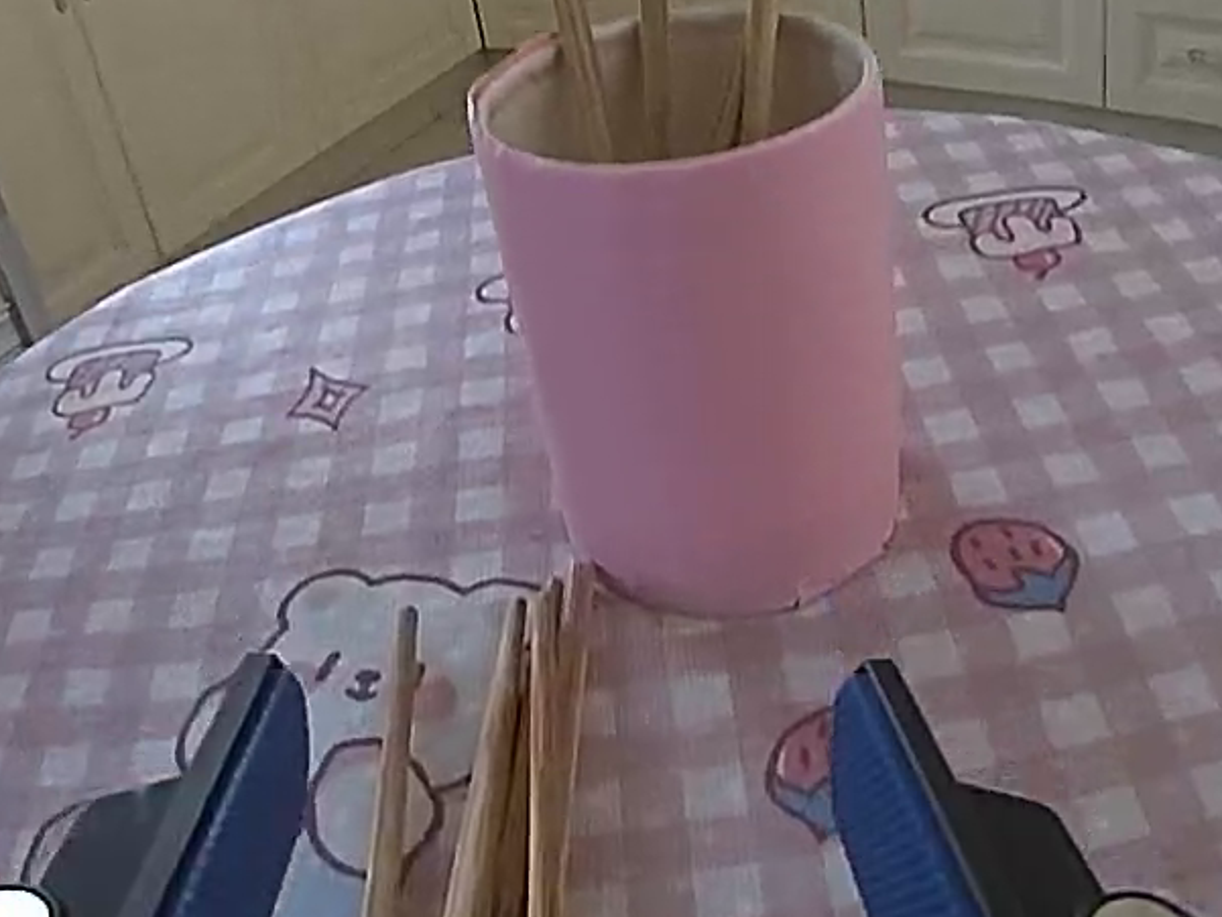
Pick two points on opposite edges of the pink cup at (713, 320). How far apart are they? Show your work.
True size ≈ 7.4 cm
Edges: (523, 340), (895, 301)
Apparent size = √((895 - 523)² + (340 - 301)²) = 374 px
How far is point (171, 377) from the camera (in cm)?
39.2
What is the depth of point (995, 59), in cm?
186.5
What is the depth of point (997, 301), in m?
0.346
